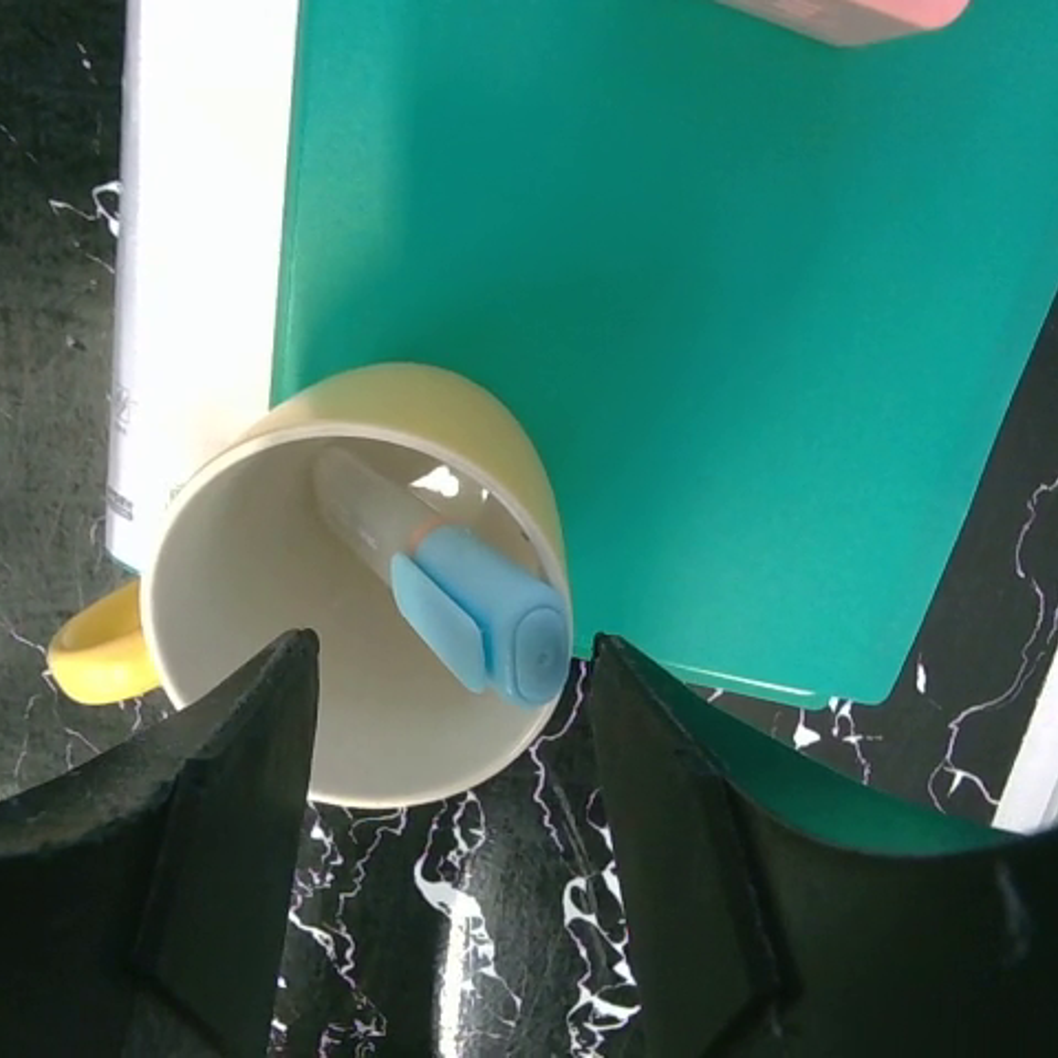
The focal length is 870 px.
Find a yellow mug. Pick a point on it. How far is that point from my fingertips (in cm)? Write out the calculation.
Where the fingertips would meet: at (447, 651), depth ~ 14.9 cm
Yellow mug: at (245, 567), depth ~ 19.5 cm
Ahead = object depth - fingertip depth = 19.5 - 14.9 = 4.6 cm
Right of the fingertips ~ -4.6 cm
Down from the fingertips ~ -1.3 cm
Straight-line distance = sqrt(ahead**2 + right**2 + down**2) = sqrt(4.6**2 + (-4.6)**2 + (-1.3)**2) = 6.6 cm
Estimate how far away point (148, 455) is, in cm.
25.6
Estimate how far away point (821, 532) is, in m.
0.249
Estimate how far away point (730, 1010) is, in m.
0.073
